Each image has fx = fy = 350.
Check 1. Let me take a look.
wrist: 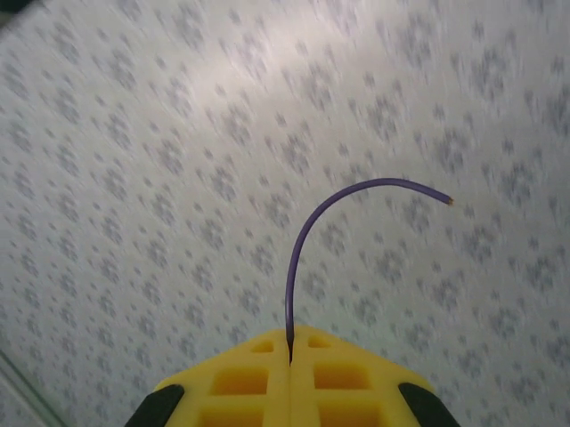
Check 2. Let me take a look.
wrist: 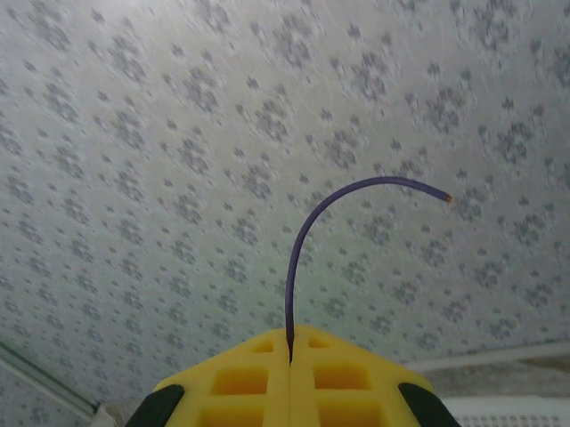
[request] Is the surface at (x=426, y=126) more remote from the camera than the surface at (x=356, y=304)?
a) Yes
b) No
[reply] b) No
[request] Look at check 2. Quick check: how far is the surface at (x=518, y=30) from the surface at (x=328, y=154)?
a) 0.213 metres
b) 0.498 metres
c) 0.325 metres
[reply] a) 0.213 metres
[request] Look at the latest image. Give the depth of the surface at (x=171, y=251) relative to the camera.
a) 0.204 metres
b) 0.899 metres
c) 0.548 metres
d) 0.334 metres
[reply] c) 0.548 metres
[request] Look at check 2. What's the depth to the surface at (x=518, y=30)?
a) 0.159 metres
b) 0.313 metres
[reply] b) 0.313 metres
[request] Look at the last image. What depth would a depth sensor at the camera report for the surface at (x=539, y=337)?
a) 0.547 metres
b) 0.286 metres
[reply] a) 0.547 metres
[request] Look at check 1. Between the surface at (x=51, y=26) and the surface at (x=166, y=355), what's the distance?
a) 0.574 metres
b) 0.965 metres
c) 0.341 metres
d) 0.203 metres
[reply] a) 0.574 metres
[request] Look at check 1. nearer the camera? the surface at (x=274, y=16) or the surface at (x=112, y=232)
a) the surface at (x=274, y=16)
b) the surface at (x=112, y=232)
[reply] a) the surface at (x=274, y=16)
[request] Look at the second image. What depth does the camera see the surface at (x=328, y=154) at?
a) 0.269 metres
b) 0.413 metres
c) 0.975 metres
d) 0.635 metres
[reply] b) 0.413 metres
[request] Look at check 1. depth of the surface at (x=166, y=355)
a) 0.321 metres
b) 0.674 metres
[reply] b) 0.674 metres
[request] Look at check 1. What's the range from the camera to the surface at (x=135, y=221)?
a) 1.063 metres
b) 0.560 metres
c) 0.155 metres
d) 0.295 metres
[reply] b) 0.560 metres
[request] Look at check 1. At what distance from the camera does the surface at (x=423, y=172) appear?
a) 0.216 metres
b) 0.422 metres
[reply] b) 0.422 metres
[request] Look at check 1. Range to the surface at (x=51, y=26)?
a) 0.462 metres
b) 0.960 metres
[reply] a) 0.462 metres
